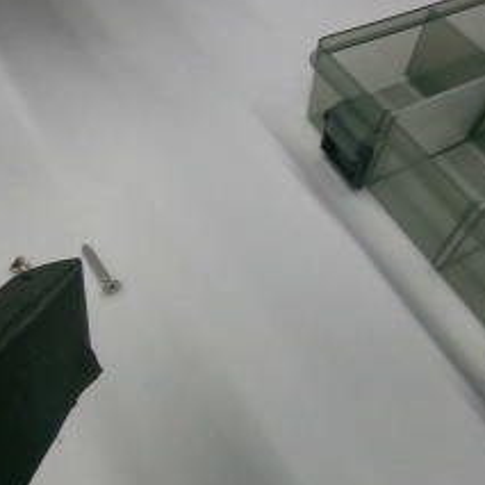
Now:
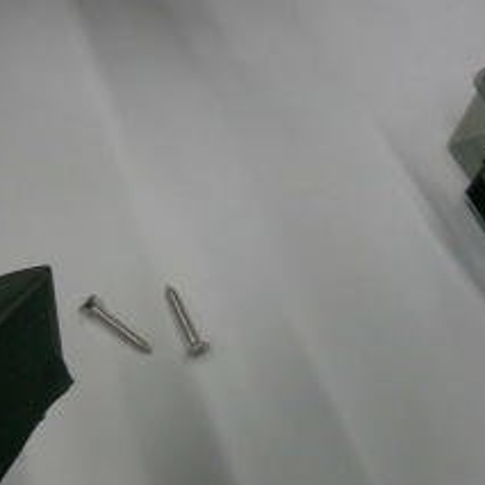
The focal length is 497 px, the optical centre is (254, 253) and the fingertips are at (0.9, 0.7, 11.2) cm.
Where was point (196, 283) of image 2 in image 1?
[105, 238]
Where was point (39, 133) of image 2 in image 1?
out of view
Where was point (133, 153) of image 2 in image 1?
[48, 144]
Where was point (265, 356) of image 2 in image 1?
[167, 288]
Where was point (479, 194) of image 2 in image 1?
[329, 148]
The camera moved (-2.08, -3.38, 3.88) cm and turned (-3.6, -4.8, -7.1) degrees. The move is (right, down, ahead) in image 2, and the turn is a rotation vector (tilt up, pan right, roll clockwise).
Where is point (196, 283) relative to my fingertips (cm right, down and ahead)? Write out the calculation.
Same point in image 1: (105, 238)
Lens distortion: small
With the camera's turn undone = (105, 238) rotated by (3.6, 4.8, 7.1) degrees = (153, 192)
Disparity in y = 192 - 283 = -91 px
Pixels from centre = 192 - 253 = -61 px
Depth = (focal length * move down - pixels from centre * move ahead) / disparity = (497 * (-3.38) - (-61) * 3.88) / (-91) = (-1679.86 - (-236.68)) / (-91) = -1443.18 / (-91) = 15.9 cm
Right of the camera = (x - centre x) * depth / focal length = (196 - 254) * 15.9 / 497 = -1.9 cm
Down from the camera = (y - centre y) * depth / focal length = (283 - 253) * 15.9 / 497 = 1.0 cm
From the fingertips = (right, down, depth) - fingertips = (-1.9, 1.0, 15.9) - (0.9, 0.7, 11.2) = (-2.8, 0.3, 4.7) cm
Between the fingers? no
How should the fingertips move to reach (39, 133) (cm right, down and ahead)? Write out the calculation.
Same point in image 1: out of view, so can't triangulate
Estimated depth ~ 18.4 cm
Right of the camera = (x - centre x) * depth / focal length = (39 - 254) * 18.4 / 497 = -8.0 cm
Down from the camera = (y - centre y) * depth / focal length = (133 - 253) * 18.4 / 497 = -4.4 cm
From the fingertips = (right, down, depth) - fingertips = (-8.0, -4.4, 18.4) - (0.9, 0.7, 11.2) = (-8.9, -5.1, 7.2) cm
Between the fingers? no
